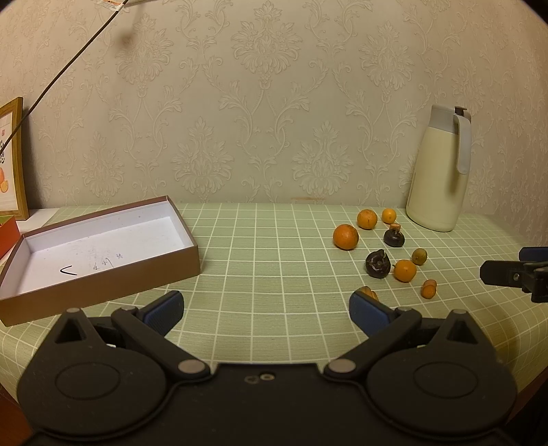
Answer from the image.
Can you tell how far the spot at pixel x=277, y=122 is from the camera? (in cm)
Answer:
48.4
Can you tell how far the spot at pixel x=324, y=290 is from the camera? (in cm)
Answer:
31.2
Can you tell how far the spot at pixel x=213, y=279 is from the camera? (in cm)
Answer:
32.4
